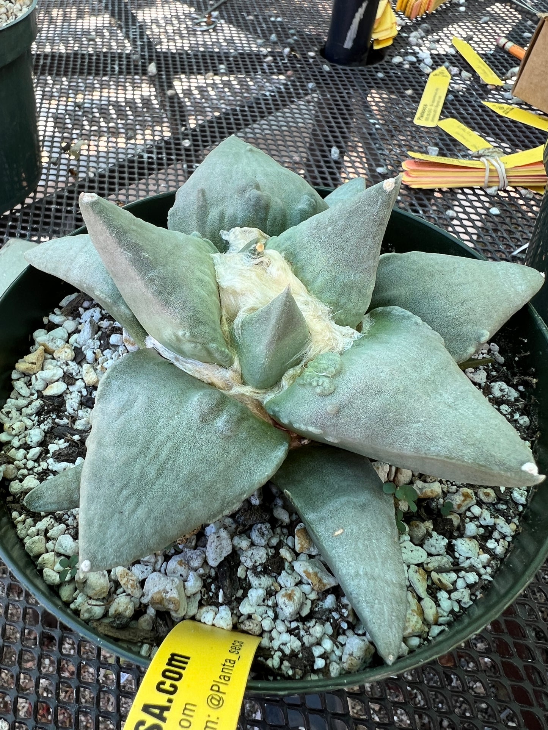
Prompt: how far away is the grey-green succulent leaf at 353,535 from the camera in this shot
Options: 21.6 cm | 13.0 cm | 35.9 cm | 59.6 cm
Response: 21.6 cm

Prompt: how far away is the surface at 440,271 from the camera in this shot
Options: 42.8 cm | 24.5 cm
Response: 24.5 cm

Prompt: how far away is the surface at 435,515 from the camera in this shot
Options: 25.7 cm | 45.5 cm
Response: 25.7 cm

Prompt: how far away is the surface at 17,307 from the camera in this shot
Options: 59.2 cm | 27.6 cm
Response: 27.6 cm

